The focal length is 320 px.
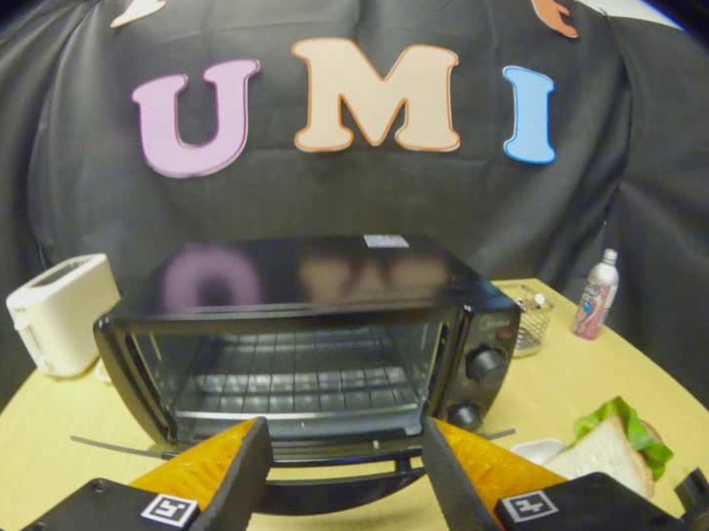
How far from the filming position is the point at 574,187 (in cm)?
72.9

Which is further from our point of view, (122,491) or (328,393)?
(328,393)

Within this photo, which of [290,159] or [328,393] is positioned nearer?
[328,393]

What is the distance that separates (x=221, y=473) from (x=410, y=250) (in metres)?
0.310

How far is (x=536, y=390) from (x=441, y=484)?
0.368 metres

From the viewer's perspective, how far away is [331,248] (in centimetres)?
35.6

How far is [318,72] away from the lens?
0.553 m

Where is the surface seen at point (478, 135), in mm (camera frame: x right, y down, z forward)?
(285, -357, 664)

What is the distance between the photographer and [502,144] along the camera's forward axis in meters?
0.678

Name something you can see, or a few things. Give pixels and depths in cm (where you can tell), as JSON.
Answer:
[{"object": "small bottle", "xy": [597, 295], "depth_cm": 46.7}, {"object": "sandwich", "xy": [618, 449]}, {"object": "toaster oven", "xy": [313, 349], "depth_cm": 39.7}, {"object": "small white plate", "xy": [536, 449], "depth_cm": 23.0}, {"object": "wire basket", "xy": [533, 319]}, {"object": "wire rack", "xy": [295, 382]}]

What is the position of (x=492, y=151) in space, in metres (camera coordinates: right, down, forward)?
(0.324, -0.322, 0.684)

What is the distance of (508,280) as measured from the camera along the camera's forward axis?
2.632ft

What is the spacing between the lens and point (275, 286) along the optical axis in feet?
0.818

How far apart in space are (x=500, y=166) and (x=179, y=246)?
0.784m

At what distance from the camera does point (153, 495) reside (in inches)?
2.07

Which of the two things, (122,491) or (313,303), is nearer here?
(122,491)

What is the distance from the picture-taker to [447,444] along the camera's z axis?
10.2cm

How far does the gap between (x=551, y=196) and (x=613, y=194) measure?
1.026 feet
